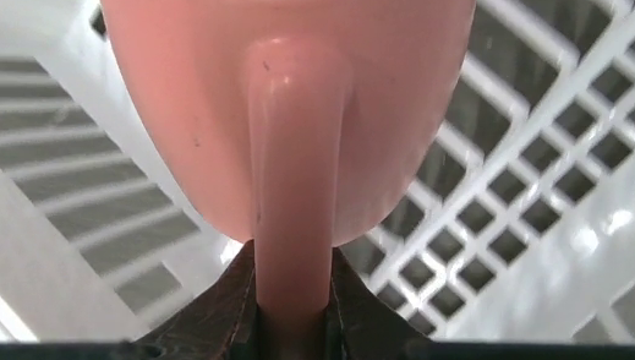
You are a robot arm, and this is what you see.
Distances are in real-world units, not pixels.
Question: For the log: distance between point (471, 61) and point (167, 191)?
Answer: 16.8cm.

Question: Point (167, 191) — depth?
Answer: 28.3cm.

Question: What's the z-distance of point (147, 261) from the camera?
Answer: 22.8cm.

